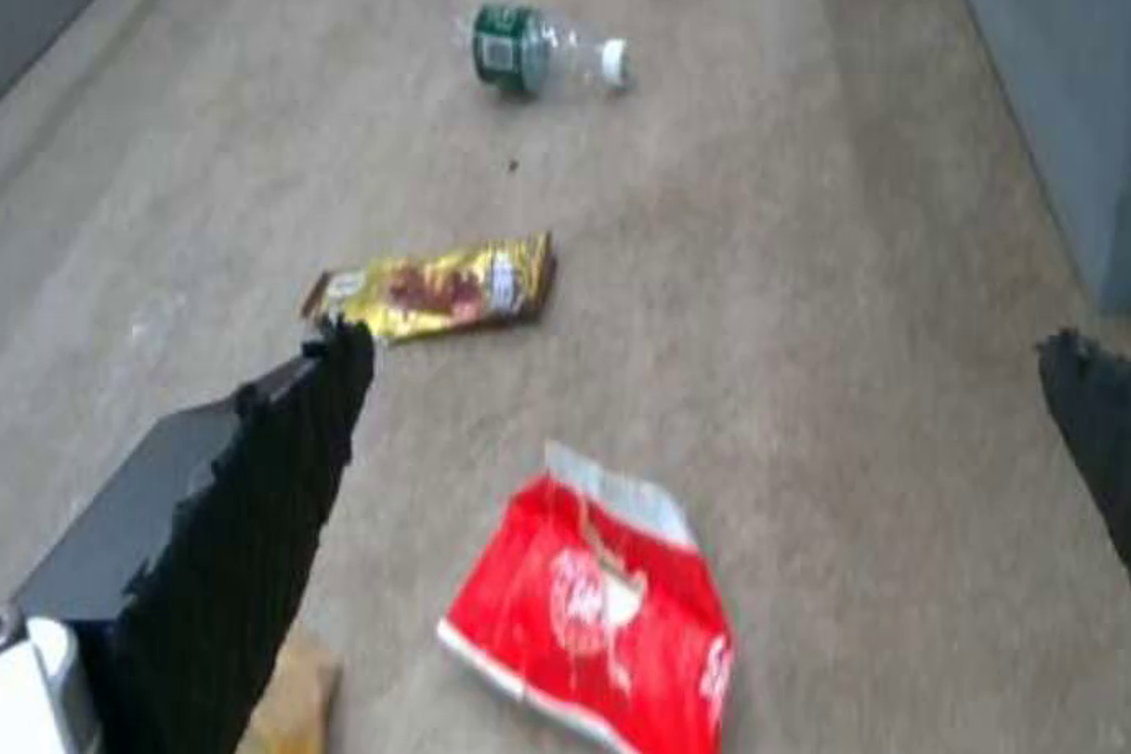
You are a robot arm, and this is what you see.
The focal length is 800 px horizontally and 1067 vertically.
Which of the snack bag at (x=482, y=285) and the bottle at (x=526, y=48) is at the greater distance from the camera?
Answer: the bottle
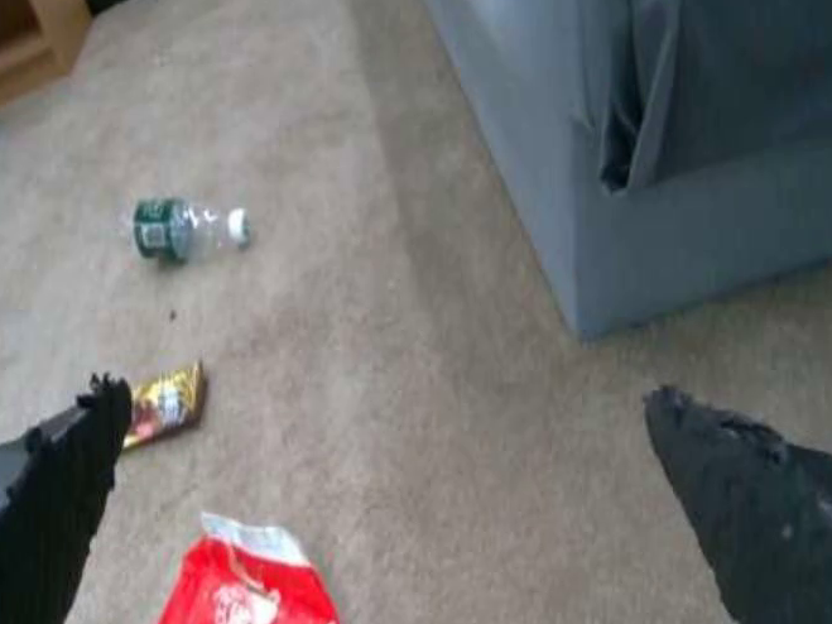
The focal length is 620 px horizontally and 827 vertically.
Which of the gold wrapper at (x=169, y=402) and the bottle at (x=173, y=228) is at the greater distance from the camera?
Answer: the bottle
